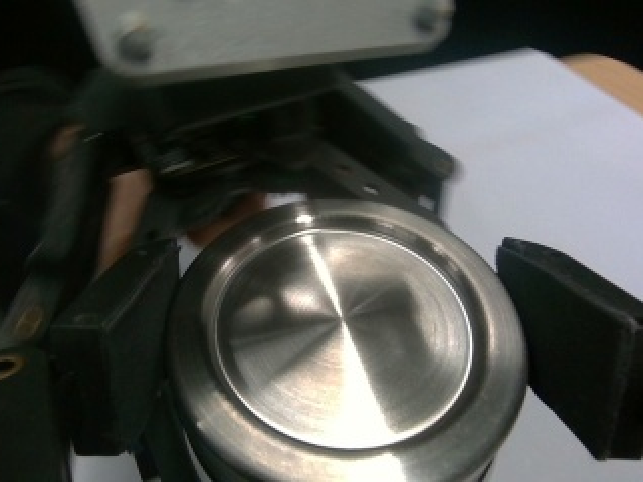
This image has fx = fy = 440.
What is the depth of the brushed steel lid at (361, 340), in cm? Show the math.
Physical size ≈ 6.2 cm
Opposite edges: (169, 340), (521, 340)
Apparent size = 521 − 169 = 352 px
Distance from the camera = focal length × physical size / apparent size = 440 × 6.2 / 352 = 7.8 cm
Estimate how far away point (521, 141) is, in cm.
40.4
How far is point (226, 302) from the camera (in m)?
0.08
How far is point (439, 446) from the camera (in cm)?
6.7
